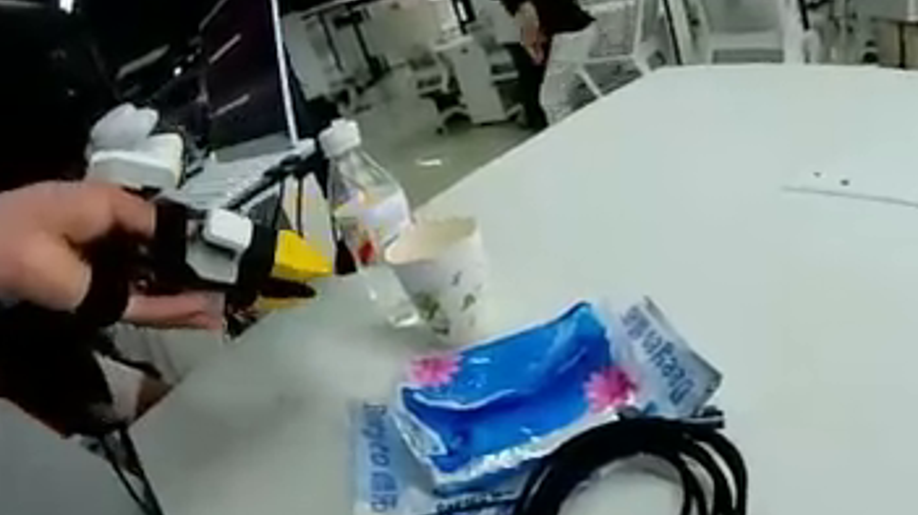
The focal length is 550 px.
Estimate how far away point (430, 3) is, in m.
4.548
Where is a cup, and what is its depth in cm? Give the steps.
Position in the image: (430, 265)
Opposite edges: (407, 291), (487, 269)
Apparent span = sqrt((487 - 407)^2 + (291 - 269)^2) = 83 px
True span ≈ 6.0 cm
Depth = focal length * true span / apparent span = 550 * 6.0 / 83 = 39.8 cm
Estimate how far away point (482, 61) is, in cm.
366.1
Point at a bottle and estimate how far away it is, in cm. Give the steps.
Position in the image: (364, 199)
Opposite edges: (335, 230), (409, 215)
Apparent span = sqrt((409 - 335)^2 + (230 - 215)^2) = 76 px
True span ≈ 6.1 cm
Depth = focal length * true span / apparent span = 550 * 6.1 / 76 = 44.1 cm
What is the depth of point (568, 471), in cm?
26.7
